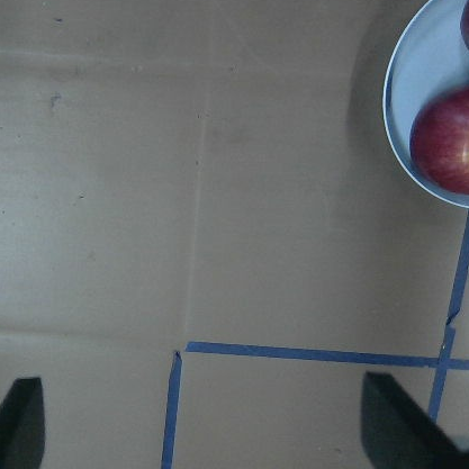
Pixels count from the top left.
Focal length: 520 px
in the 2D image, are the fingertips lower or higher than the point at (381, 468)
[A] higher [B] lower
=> A
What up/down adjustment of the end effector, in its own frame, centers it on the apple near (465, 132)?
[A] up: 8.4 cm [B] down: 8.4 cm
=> A
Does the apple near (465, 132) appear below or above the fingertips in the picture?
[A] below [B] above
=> B
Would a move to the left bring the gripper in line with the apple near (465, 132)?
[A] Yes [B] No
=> B
